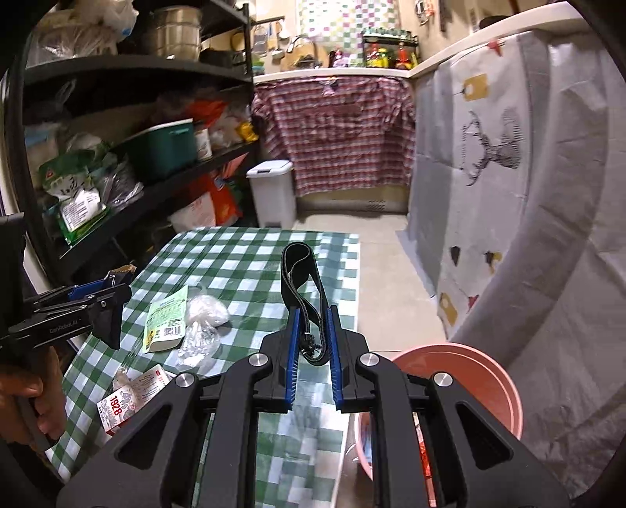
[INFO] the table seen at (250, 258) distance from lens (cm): 49
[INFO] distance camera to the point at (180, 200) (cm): 74
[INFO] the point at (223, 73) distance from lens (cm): 71
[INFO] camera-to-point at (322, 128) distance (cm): 109
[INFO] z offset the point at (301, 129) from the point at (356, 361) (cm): 102
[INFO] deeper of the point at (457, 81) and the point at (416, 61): point at (416, 61)
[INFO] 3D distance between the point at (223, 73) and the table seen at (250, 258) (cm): 81
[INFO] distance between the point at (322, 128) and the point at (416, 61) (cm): 90
